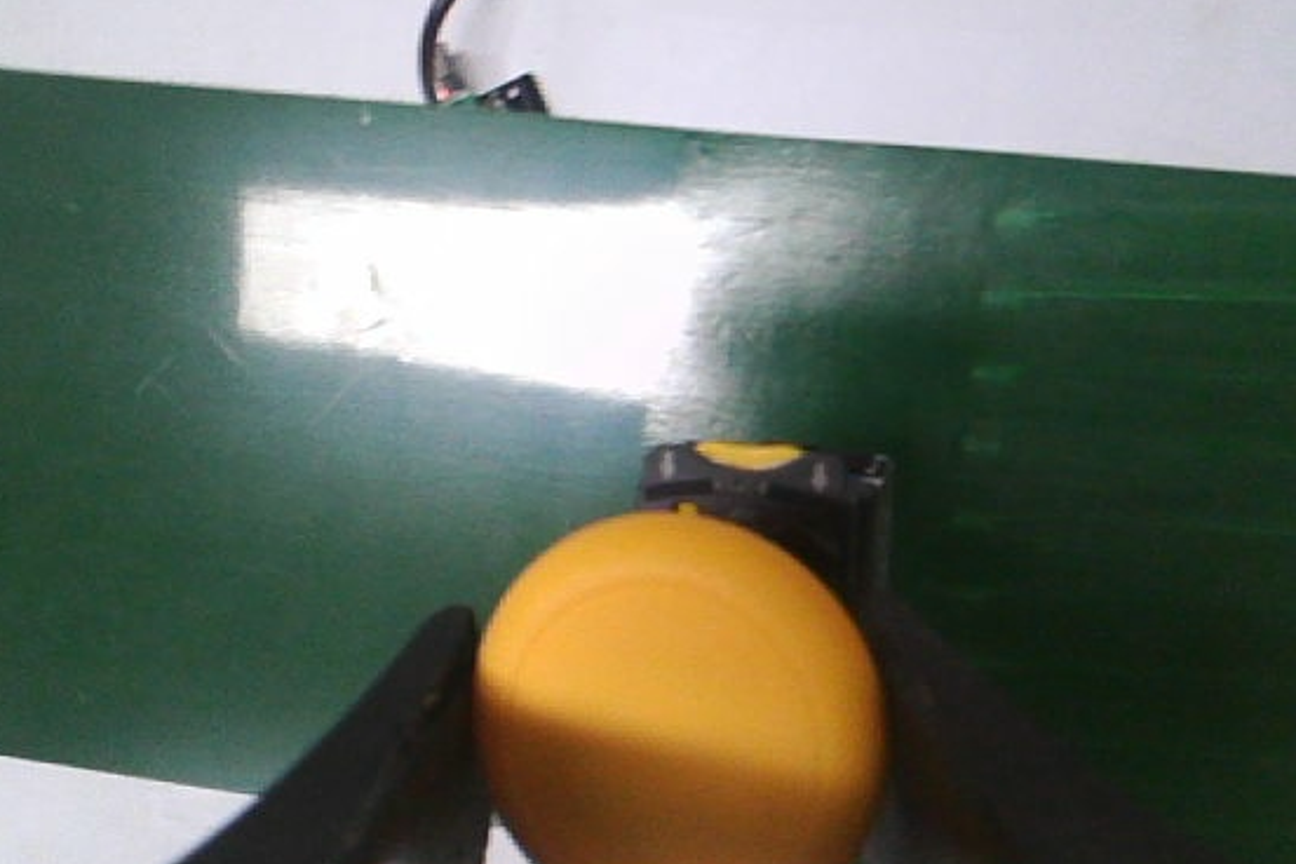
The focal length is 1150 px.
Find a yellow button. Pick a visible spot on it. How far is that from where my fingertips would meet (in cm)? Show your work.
Where the fingertips would meet: pixel (682, 693), depth ≈ 11.7 cm
Yellow button: pixel (684, 707), depth ≈ 9.8 cm
Forward = object depth - fingertip depth = 9.8 - 11.7 = -1.9 cm
Right of the fingertips ≈ 0.0 cm
Down from the fingertips ≈ -0.4 cm
Straight-line distance = √(forward² + right² + down²) = √((-1.9)² + 0.0² + (-0.4)²) = 1.9 cm
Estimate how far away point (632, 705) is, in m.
0.10
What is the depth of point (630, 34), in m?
0.30
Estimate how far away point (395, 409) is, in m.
0.24
